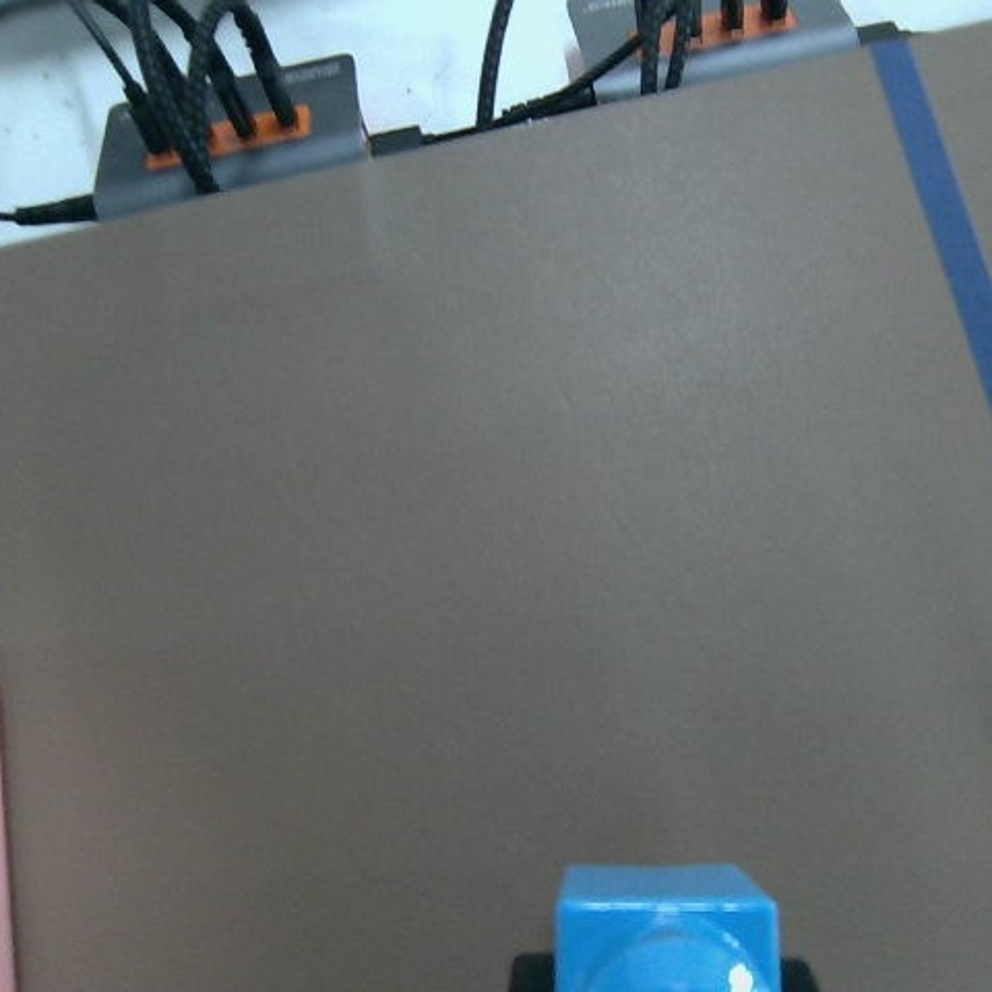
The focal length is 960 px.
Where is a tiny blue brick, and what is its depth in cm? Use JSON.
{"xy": [693, 928], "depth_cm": 12.6}
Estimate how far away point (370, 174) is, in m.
0.243
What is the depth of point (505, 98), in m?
0.369
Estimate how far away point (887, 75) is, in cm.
24.5
